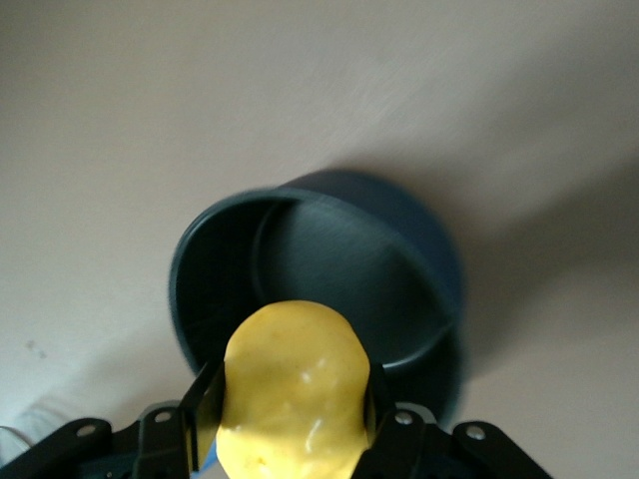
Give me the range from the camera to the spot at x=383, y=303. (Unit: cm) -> I'd estimate 27.0 cm.
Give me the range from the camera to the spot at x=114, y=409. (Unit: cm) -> 48.4 cm.
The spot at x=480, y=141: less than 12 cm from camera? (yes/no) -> no
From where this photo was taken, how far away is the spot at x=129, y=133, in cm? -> It's about 32.5 cm away.
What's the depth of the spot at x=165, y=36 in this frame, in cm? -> Its depth is about 27.9 cm.
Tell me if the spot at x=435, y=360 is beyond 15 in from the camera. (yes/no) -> no
